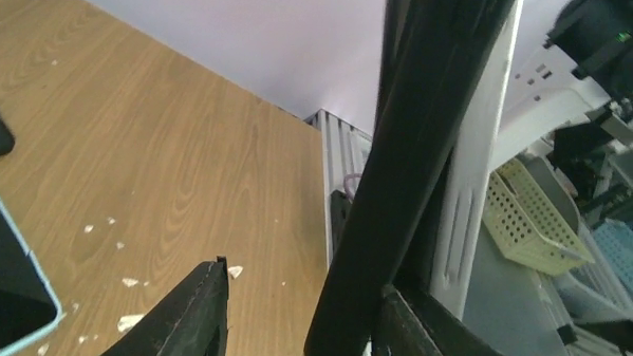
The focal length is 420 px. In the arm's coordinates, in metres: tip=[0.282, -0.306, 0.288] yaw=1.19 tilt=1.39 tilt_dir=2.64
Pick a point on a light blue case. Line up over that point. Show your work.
Light blue case: pixel (35, 335)
Where the gripper would land: (296, 284)
Error right in the picture ≈ -0.046 m
Error up in the picture ≈ 0.087 m, ignoring height (the point only appears below the landing spot because of the viewpoint)
Picture right, in the arm's axes = (cos(yaw), sin(yaw)) = (cos(1.19), sin(1.19)) = (0.372, 0.928)
Picture up, in the arm's axes = (-sin(yaw), cos(yaw)) = (-0.928, 0.372)
Move = error right × picture right + error up × picture up = -0.046 × (0.372, 0.928) + 0.087 × (-0.928, 0.372) = (-0.098, -0.010) m
New position = tip + move = (0.282, -0.306) + (-0.098, -0.010) = (0.184, -0.316) m
Length of the move = √((-0.098)² + (-0.010)²) = 0.099 m
Already lined up (within 0.02 m)? 0.099 ≥ 0.02, so no
